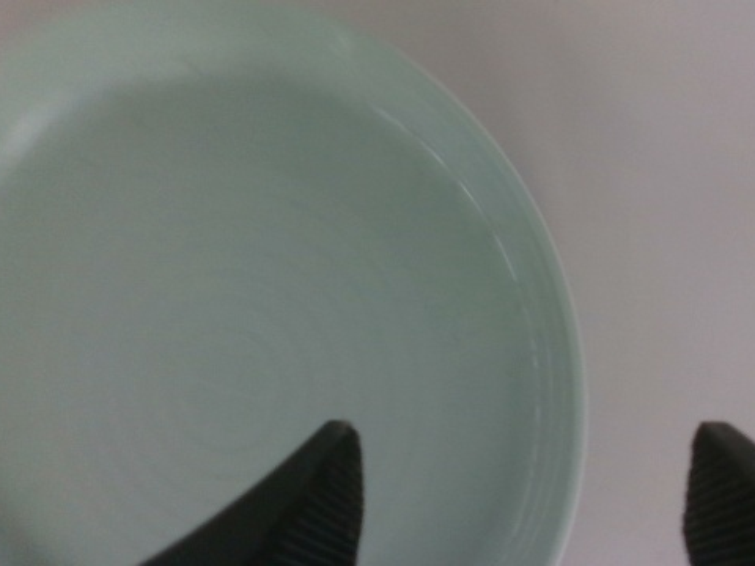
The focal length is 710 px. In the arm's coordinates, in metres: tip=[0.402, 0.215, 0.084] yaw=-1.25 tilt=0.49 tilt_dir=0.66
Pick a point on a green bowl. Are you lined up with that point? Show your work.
Green bowl: at (271, 269)
Where the gripper would land: (550, 440)
Error right in the picture ≈ -0.071 m
Error up in the picture ≈ 0.043 m
Picture right, in the arm's axes = (cos(yaw), sin(yaw)) = (cos(-1.25), sin(-1.25)) = (0.315, -0.949)
Picture up, in the arm's axes = (-sin(yaw), cos(yaw)) = (0.949, 0.315)
Move = error right × picture right + error up × picture up = -0.071 × (0.315, -0.949) + 0.043 × (0.949, 0.315) = (0.018, 0.081) m
Goal = tip + move = (0.402, 0.215) + (0.018, 0.081) = (0.420, 0.296) m
Length of the move = √(0.018² + 0.081²) = 0.083 m
Lined up (within 0.02 m)? 0.083 ≥ 0.02, so no
